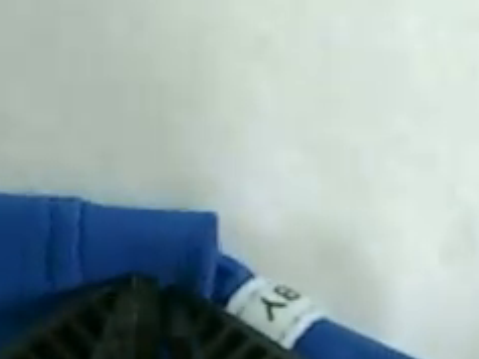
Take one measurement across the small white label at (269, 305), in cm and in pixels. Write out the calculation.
Physical size ≈ 1.0 cm
Endpoints: (241, 288), (306, 328)
Apparent size = √((306 − 241)² + (328 − 288)²) = 76 px
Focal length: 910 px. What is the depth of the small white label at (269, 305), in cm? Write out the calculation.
Depth = focal length × physical size ÷ apparent size = 910 × 1.0 ÷ 76 = 12.0 cm
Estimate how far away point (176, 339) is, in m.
0.116
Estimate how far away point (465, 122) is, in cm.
12.0
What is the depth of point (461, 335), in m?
0.126
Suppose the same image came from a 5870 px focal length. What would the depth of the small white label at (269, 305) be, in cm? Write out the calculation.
Depth = focal length × physical size ÷ apparent size = 5870 × 1.0 ÷ 76 = 77.2 cm
